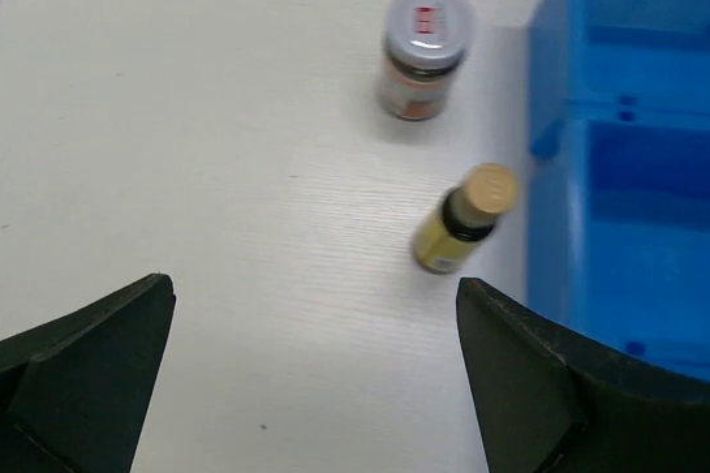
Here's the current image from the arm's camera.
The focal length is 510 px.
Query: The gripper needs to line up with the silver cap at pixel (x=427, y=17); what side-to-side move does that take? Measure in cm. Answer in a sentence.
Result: To line the gripper up with the silver cap at pixel (x=427, y=17), it needs to move 7.1 cm to the right.
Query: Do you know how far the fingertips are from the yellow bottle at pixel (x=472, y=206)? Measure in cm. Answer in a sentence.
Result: The yellow bottle at pixel (x=472, y=206) is located 14.3 cm from the end effector's fingertips.
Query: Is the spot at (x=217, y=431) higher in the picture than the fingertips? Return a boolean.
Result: False.
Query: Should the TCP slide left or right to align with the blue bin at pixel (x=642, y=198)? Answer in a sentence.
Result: In the photo, the blue bin at pixel (x=642, y=198) is found to the right of the gripper.
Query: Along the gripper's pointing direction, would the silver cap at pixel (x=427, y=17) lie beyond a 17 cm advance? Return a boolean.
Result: True
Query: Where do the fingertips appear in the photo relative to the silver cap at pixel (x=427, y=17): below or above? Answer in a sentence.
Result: In the photo, the fingertips are below the silver cap at pixel (x=427, y=17).
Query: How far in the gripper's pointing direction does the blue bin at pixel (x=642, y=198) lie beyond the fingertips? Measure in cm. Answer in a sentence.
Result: In the pointing direction, the distance still to close between the jaws and the blue bin at pixel (x=642, y=198) is 20.1 cm.
